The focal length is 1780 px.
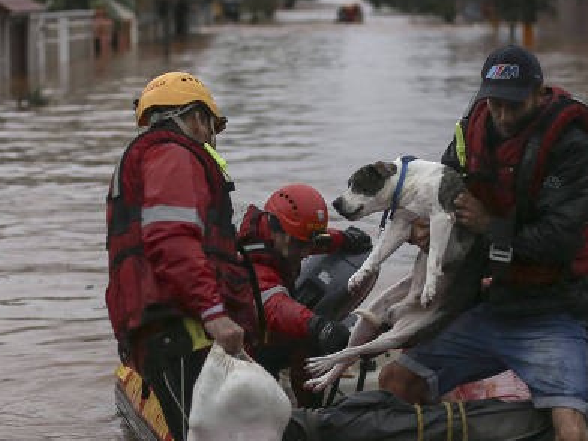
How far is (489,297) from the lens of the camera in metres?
6.26

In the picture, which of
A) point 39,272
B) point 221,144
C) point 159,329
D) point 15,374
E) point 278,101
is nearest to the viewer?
point 159,329

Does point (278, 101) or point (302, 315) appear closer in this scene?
point (302, 315)

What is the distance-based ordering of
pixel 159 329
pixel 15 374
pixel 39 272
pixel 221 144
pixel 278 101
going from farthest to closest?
pixel 278 101
pixel 221 144
pixel 39 272
pixel 15 374
pixel 159 329

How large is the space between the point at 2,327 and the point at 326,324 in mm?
5051

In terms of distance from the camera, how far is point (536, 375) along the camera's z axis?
6109 millimetres

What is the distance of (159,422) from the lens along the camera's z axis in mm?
7608

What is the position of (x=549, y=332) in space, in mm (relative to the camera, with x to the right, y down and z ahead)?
(886, 387, 6150)

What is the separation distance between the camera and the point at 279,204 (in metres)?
7.26

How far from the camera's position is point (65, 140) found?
26.6m

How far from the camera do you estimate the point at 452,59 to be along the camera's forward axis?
53584 mm

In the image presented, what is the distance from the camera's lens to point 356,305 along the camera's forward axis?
310 inches

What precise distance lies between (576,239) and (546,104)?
1.60ft

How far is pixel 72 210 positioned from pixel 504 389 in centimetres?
1108

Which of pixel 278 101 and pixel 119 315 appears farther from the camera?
pixel 278 101

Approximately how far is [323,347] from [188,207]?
136 centimetres

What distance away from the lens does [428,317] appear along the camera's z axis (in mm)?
6402

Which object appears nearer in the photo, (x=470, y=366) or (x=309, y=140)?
(x=470, y=366)

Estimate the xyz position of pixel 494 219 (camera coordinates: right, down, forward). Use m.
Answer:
(0.69, 0.00, 6.16)

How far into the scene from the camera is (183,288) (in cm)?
584

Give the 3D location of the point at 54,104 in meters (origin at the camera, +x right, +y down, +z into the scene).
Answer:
(-4.75, -2.31, 35.59)

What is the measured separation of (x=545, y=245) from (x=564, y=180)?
0.24m

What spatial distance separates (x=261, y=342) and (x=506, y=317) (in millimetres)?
1186
